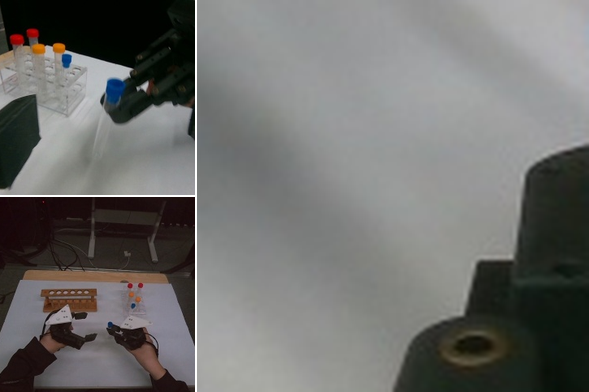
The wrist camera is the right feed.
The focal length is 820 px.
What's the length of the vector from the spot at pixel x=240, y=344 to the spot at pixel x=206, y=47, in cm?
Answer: 13
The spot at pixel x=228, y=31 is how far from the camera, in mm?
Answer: 332
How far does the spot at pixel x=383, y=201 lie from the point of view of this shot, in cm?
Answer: 27
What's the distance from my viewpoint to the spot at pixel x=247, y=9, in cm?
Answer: 34
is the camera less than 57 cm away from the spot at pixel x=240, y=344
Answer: Yes
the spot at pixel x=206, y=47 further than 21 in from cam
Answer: No
